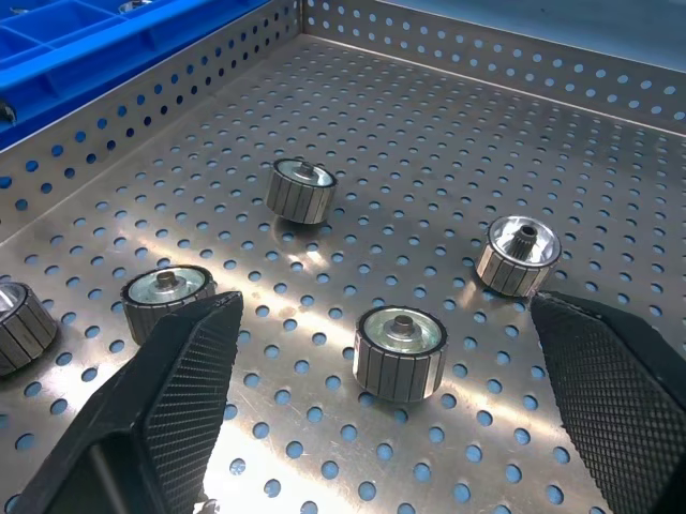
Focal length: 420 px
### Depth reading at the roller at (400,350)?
16.3 cm

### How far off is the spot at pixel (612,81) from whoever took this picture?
35.0 cm

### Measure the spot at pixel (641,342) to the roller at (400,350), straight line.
10.0 cm

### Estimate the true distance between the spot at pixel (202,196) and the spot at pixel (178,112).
9.4 cm

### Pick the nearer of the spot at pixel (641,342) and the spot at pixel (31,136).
The spot at pixel (641,342)

